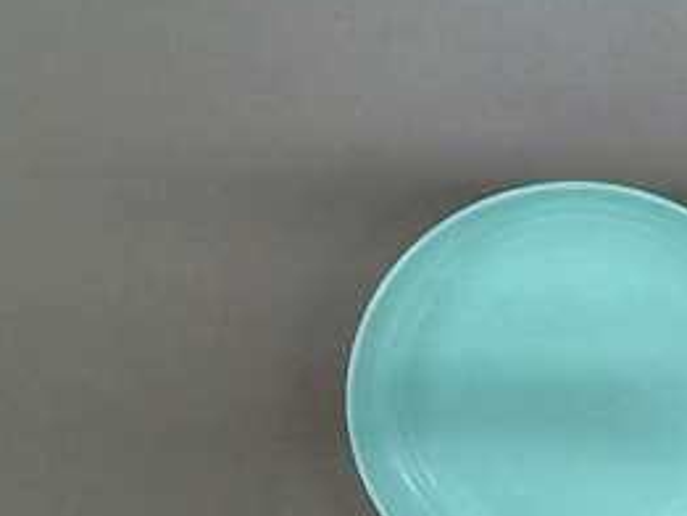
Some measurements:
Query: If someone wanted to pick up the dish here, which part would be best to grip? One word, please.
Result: Rim
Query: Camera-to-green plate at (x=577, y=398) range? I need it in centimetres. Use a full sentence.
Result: The green plate at (x=577, y=398) has a depth from the camera of 44.6 centimeters.
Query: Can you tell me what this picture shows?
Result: A round turquoise dish with nothing in it sits on a plain grey-brown surface, partly cut off by the edge of the photo.
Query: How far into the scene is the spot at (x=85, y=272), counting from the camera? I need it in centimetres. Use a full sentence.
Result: The depth at the spot at (x=85, y=272) is 49.0 centimeters.
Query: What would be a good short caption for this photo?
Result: An empty turquoise dish rests on a plain grey-brown surface.
